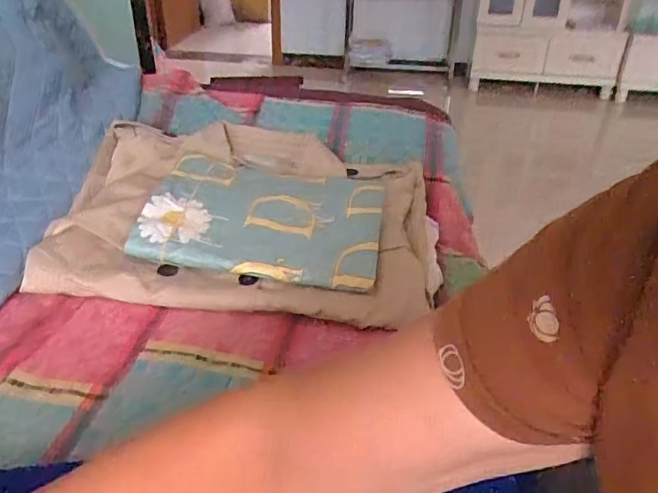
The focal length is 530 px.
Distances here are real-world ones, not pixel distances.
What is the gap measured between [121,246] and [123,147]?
18.4 cm

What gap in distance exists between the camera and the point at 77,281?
582mm

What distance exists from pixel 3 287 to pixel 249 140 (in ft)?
1.319

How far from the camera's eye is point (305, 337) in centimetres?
57.4

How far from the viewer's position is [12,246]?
59.0 cm

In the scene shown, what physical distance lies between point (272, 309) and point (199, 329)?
0.270 feet

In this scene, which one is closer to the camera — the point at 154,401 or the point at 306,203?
the point at 154,401

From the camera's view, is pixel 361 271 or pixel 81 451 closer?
pixel 81 451

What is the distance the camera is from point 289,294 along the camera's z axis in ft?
1.951

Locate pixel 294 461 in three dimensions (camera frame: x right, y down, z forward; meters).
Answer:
(-0.019, 0.117, 0.291)

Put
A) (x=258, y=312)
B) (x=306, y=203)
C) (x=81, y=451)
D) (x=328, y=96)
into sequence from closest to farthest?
(x=81, y=451) < (x=258, y=312) < (x=306, y=203) < (x=328, y=96)

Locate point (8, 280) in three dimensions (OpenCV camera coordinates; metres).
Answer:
(-0.346, 0.037, 0.574)

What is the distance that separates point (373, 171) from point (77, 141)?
424 millimetres

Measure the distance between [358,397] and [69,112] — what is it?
652 millimetres

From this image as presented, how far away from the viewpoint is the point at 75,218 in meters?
0.622

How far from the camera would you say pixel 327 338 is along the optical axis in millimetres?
573

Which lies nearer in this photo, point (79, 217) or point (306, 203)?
point (79, 217)

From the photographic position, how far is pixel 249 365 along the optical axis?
0.528 metres

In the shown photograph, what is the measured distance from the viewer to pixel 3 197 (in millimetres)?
631

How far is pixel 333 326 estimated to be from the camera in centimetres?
58.0

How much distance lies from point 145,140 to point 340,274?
1.198ft

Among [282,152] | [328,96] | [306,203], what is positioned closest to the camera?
[306,203]

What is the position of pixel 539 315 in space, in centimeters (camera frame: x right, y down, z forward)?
(8.6, 2.8, 21.6)
